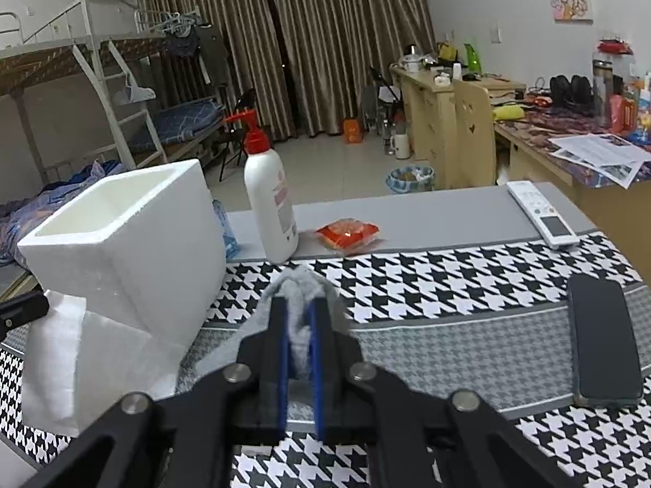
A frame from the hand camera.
If the image's left-right axis were reversed, which side of the white remote at pixel (542, 214) would the orange snack packet at pixel (346, 233) be on: left or right? Answer: Right
Nudge the white pump bottle at pixel (267, 203) a little leftward in the picture: are the white remote at pixel (542, 214) and the white pump bottle at pixel (267, 203) then further apart or closer together? Answer: Further apart
